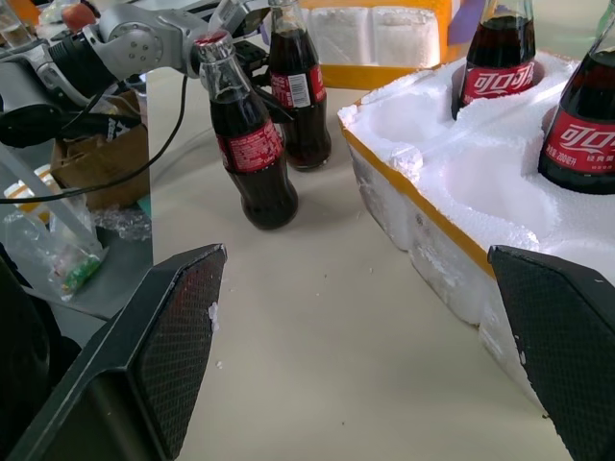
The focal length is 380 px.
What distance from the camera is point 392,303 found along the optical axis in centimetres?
29.7

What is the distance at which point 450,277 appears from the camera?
9.77 inches

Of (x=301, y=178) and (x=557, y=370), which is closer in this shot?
(x=557, y=370)

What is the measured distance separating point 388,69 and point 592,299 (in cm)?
46.5

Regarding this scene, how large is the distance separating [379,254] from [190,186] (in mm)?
247

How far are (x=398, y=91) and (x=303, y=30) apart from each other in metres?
0.106

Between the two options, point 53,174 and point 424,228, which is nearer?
point 424,228

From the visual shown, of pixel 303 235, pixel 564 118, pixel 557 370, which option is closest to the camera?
pixel 557 370

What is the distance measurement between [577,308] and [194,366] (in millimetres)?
73

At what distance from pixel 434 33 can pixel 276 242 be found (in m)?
0.315

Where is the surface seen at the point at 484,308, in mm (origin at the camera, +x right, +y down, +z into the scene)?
(110, 48, 229)

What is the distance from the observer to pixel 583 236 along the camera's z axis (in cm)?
22.0

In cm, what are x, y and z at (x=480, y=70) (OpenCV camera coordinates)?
(13.2, -11.8, 27.9)

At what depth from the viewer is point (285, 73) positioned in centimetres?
35.0

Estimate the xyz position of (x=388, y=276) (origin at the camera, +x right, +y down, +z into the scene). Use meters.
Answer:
(0.071, 0.038, 0.315)

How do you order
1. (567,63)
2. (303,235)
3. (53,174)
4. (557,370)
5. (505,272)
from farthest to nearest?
(53,174)
(303,235)
(567,63)
(505,272)
(557,370)

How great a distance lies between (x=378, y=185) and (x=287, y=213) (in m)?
0.108

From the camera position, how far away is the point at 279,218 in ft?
1.205

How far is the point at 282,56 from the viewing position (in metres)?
0.344

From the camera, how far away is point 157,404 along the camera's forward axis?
6.1 cm

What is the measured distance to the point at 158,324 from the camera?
0.062 meters

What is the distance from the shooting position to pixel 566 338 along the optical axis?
0.225ft
